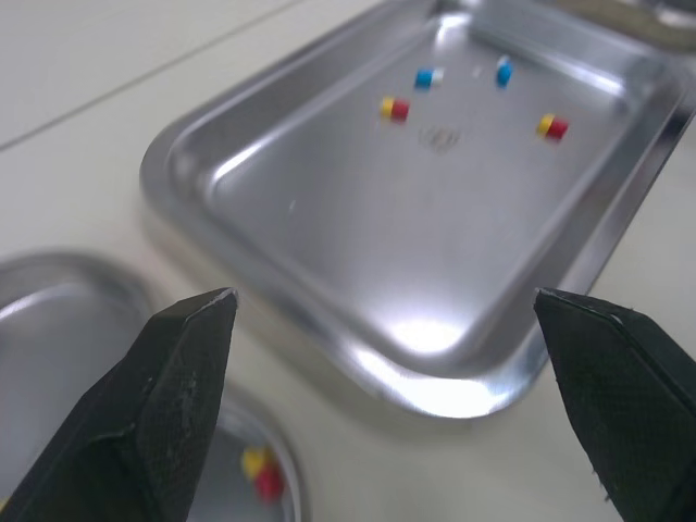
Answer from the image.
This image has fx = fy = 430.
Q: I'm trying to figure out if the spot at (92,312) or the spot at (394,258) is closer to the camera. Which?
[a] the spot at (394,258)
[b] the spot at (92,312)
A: b
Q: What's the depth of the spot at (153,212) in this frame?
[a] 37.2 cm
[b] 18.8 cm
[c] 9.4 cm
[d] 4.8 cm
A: b
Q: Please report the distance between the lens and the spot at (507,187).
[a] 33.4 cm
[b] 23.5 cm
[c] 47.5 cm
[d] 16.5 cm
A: b
